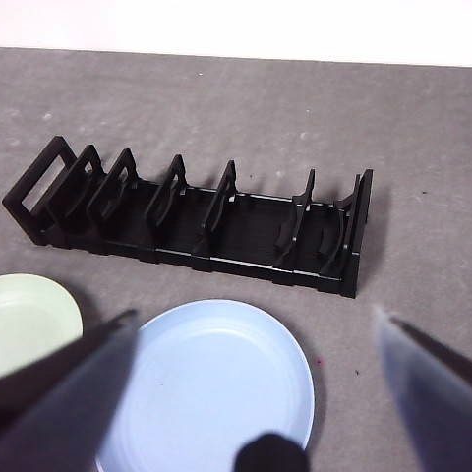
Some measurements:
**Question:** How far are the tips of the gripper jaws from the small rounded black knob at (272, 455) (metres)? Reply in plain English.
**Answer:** Close to 0.304 m.

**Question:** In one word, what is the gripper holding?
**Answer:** Nothing

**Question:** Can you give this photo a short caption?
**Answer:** Black rack and pastel plates

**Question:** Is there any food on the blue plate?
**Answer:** No, there is no food on it.

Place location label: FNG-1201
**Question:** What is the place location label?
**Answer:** FNG-1201

